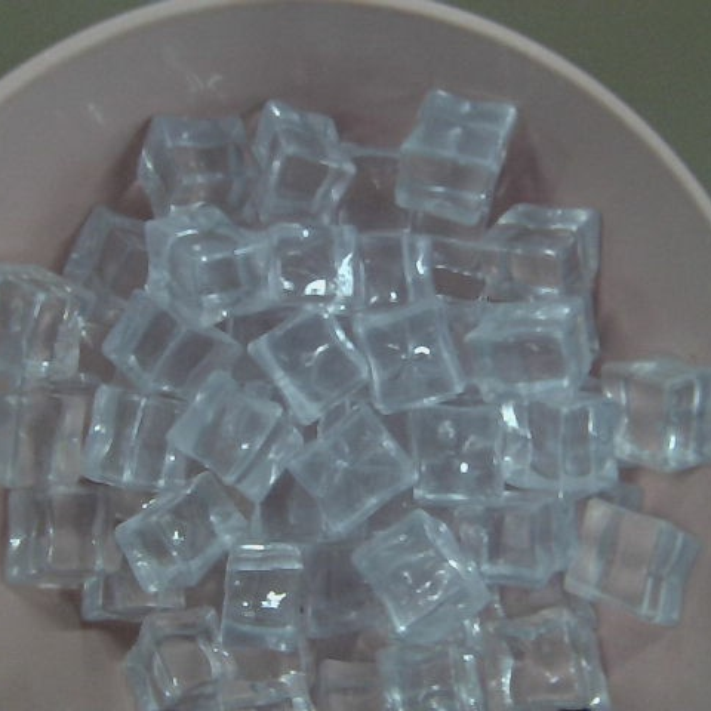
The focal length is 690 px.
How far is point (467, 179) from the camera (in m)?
0.170
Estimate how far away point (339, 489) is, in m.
0.170
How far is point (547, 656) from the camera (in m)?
0.174
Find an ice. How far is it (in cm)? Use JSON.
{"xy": [631, 563], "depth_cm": 16.7}
